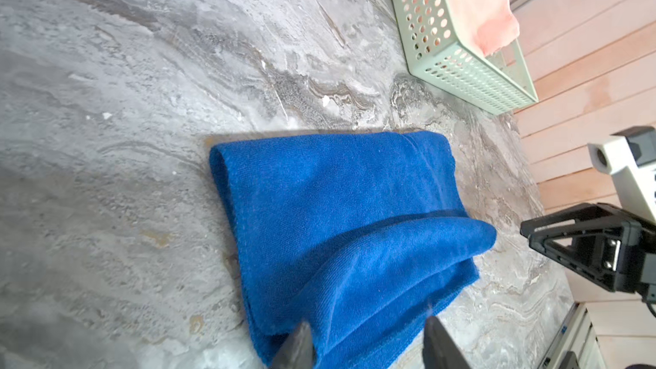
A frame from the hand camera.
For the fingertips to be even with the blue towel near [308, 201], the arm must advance 12 cm.
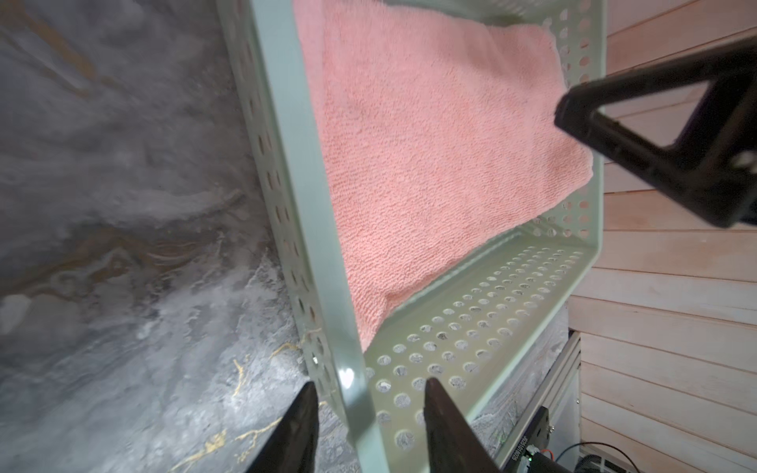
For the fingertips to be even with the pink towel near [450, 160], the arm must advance 14 cm.
